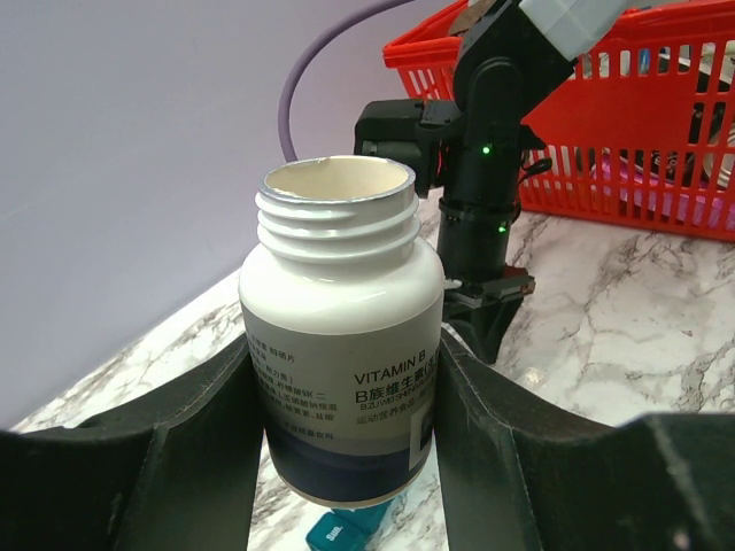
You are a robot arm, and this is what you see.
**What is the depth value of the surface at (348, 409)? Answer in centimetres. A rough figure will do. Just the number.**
10

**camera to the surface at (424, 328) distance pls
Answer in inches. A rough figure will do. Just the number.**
4

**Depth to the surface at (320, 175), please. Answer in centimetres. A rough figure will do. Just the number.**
11

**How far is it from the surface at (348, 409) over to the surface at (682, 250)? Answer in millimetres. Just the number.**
508

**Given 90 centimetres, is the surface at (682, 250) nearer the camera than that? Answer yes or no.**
Yes.

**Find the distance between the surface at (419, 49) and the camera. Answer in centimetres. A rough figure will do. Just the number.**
53

